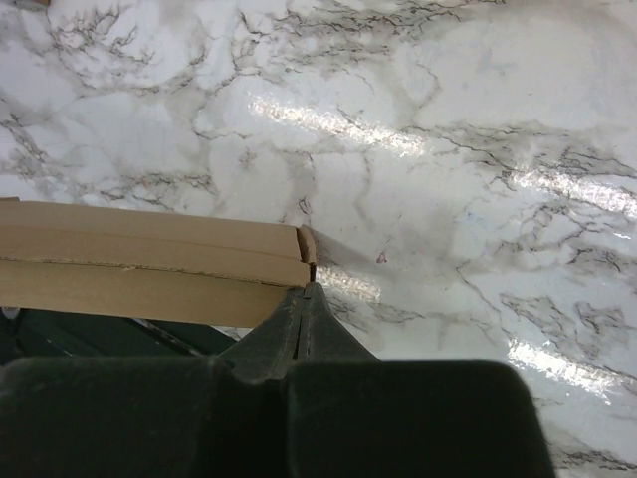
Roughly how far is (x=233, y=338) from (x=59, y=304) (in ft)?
0.582

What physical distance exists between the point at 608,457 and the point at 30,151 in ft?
1.790

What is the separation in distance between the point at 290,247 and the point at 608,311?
19.2cm

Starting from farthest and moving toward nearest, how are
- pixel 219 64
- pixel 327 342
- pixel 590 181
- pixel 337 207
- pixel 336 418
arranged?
pixel 219 64 > pixel 337 207 > pixel 590 181 > pixel 327 342 > pixel 336 418

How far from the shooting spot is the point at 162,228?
0.181 m

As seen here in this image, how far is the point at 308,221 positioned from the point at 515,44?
17.4 cm

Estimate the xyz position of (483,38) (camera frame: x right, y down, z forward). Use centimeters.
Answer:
(10.1, -12.6, 24.1)

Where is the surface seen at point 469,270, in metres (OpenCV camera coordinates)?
(0.096, 0.019, 0.253)

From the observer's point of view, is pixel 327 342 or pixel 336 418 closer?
pixel 336 418

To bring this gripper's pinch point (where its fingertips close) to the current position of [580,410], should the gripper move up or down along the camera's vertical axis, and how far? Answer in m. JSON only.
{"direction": "down", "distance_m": 0.083}

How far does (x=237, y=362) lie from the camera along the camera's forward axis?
0.075 m

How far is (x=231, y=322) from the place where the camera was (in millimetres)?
159

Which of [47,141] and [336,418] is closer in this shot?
[336,418]

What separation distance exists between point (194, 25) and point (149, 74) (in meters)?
0.058

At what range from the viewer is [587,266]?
22.8cm

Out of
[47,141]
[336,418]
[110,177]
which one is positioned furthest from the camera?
[47,141]

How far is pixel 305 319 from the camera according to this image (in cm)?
10.5

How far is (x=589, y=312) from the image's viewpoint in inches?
9.03

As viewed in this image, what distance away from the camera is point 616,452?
0.751 ft

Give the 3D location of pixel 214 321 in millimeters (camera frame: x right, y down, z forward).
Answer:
(-44, 33, 159)

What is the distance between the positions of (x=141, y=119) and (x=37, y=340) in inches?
10.26

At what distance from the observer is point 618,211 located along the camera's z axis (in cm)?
22.1

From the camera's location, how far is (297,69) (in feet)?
0.940

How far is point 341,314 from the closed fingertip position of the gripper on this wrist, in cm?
14.2

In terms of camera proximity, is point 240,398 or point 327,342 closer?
point 240,398

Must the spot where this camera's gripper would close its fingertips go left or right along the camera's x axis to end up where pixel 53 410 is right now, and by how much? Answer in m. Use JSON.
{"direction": "left", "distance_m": 0.016}

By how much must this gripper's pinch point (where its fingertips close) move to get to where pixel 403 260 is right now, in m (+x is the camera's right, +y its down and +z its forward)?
(0.062, -0.006, 0.118)
